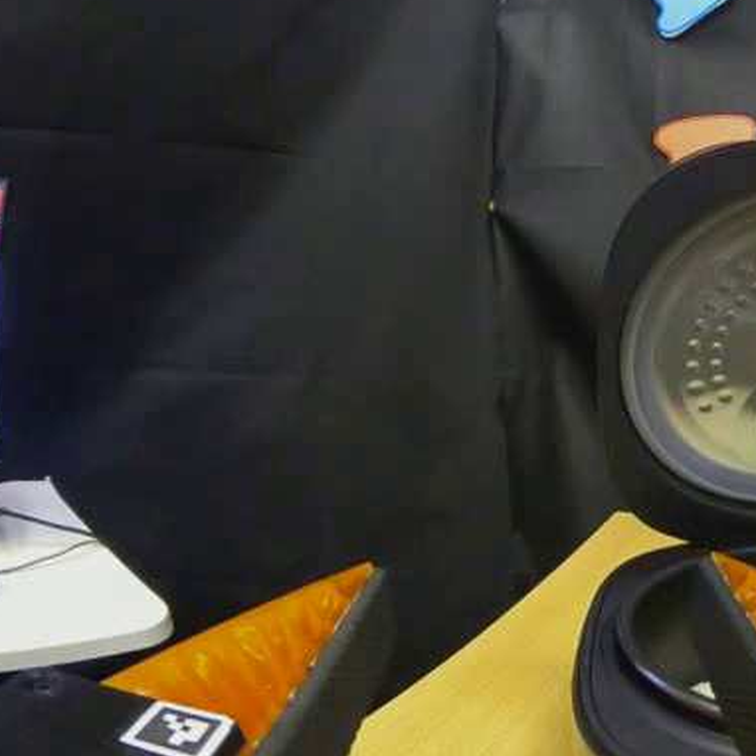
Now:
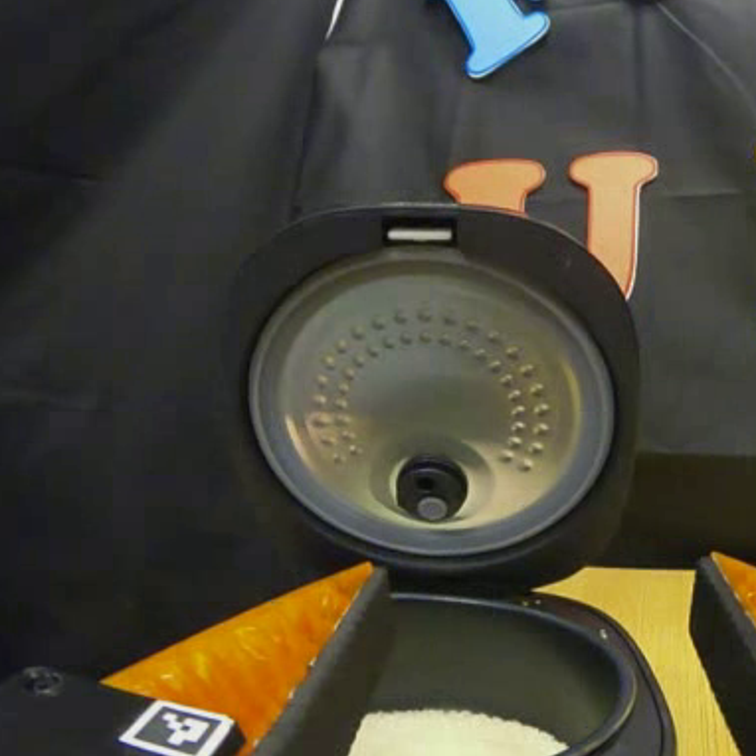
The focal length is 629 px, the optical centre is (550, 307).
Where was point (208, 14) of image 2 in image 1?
out of view
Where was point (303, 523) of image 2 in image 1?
[652, 480]
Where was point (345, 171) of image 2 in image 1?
[546, 132]
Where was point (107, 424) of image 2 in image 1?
[317, 401]
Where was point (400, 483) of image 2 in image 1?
out of view
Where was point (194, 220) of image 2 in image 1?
[397, 190]
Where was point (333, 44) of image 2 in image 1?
[511, 9]
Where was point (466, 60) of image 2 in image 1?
[656, 20]
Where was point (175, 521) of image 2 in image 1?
[386, 497]
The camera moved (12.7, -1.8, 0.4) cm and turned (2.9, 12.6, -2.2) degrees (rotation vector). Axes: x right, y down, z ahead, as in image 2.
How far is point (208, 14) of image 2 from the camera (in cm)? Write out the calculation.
Match in image 1: out of view, so can't triangulate
Depth ~ 83.1 cm
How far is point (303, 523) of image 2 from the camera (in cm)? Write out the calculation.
Match in image 1: (652, 480)
Lens distortion: too large to triangulate
Depth ~ 33.3 cm
